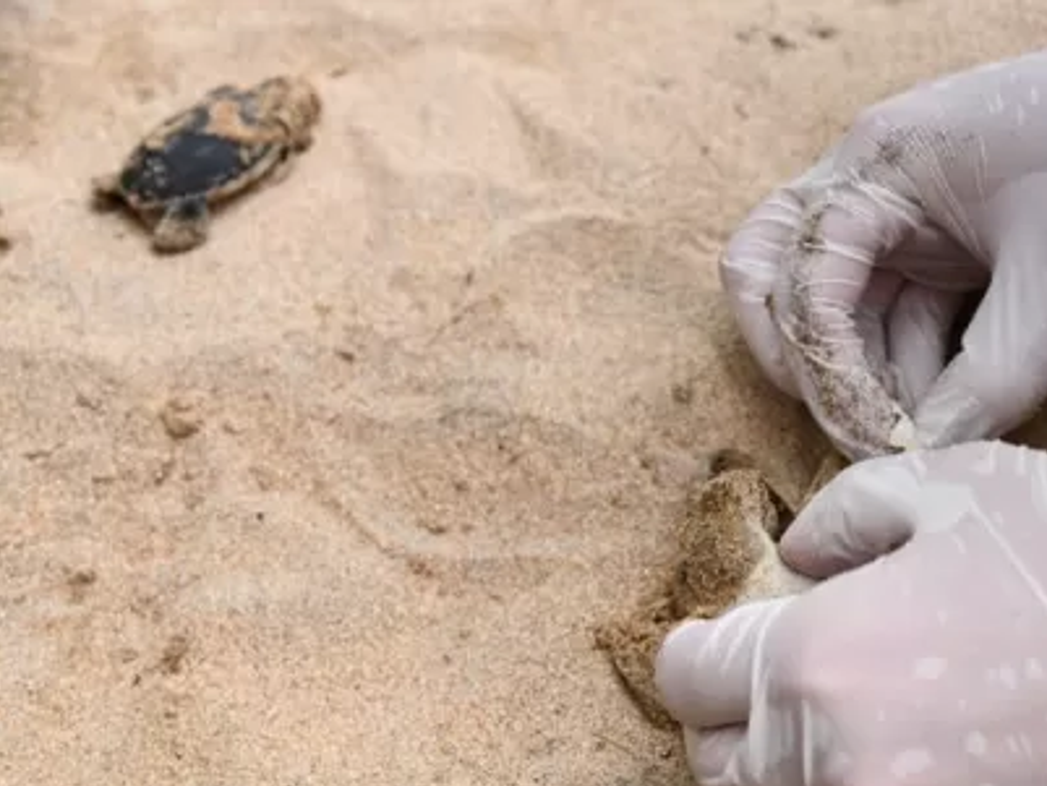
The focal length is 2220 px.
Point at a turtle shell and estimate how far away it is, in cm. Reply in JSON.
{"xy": [202, 152], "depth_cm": 58.4}
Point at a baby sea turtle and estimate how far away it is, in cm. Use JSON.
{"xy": [212, 155], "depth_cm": 58.2}
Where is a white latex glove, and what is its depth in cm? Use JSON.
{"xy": [1043, 672], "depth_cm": 42.7}
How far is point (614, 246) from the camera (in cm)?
57.3
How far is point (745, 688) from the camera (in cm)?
43.9
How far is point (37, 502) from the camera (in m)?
0.509
